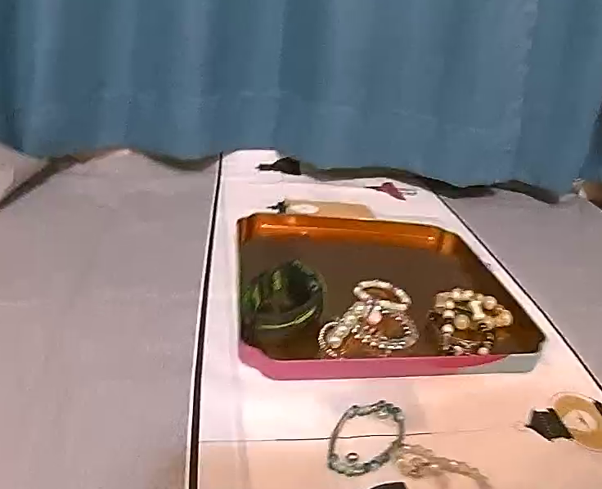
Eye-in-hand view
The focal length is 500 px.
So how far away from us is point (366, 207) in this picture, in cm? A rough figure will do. 67 cm
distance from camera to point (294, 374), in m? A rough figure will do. 0.33 m
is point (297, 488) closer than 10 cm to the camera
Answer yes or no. no
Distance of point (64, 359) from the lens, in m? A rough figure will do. 0.34 m
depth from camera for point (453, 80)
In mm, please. 673 mm
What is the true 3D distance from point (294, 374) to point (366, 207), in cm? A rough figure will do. 37 cm
